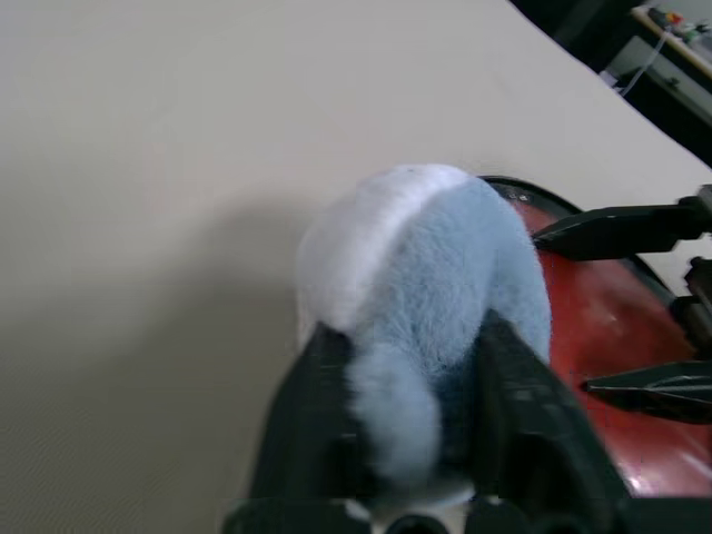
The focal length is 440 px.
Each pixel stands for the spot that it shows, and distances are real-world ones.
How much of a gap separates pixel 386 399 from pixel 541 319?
4.9 cm

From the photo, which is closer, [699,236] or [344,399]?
[344,399]

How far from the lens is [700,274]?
0.18m

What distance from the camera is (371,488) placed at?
0.224 ft

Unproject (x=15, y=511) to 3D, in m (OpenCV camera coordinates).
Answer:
(-0.069, 0.049, 0.087)

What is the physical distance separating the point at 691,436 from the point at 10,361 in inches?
8.97

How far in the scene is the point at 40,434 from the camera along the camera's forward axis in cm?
9.4

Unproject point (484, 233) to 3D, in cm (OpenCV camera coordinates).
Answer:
(2.5, -0.7, 8.8)

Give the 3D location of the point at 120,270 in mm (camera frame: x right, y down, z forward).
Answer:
(-66, 0, 120)

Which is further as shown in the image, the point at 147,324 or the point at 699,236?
the point at 699,236

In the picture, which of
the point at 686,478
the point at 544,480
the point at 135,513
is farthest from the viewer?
the point at 686,478

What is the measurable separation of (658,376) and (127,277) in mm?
170

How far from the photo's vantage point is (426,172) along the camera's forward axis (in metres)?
0.09

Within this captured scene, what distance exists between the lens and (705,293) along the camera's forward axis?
0.573 ft

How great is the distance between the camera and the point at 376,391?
2.69 inches

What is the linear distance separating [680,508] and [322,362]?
0.05 meters

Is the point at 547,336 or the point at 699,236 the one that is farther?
the point at 699,236

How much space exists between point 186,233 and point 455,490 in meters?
0.11

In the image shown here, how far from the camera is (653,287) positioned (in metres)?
0.23

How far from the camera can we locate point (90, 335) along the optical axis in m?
0.11

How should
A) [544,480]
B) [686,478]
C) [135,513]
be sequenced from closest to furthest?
[544,480]
[135,513]
[686,478]

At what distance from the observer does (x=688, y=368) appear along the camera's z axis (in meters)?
0.14
